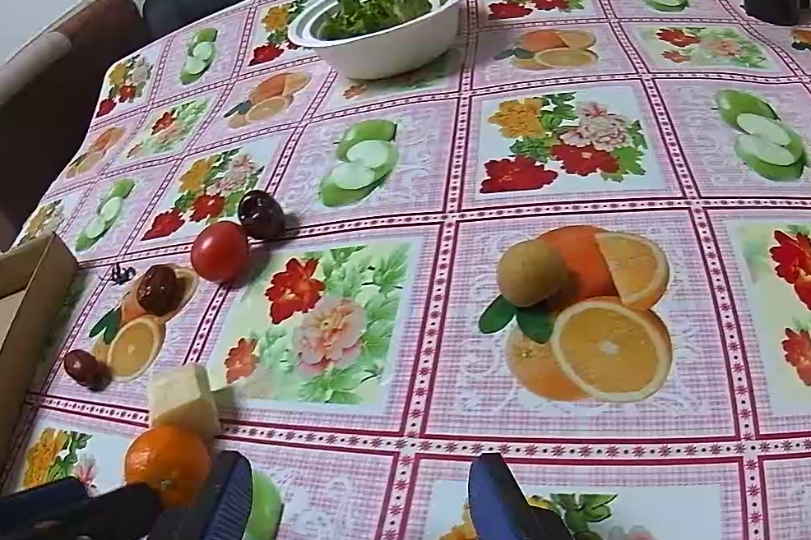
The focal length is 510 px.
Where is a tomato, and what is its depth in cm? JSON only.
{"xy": [218, 254], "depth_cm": 26.0}
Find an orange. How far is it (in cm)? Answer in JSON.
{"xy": [615, 350], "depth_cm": 17.1}
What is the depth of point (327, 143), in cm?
32.7
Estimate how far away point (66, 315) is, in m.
0.327
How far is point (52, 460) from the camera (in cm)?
24.1
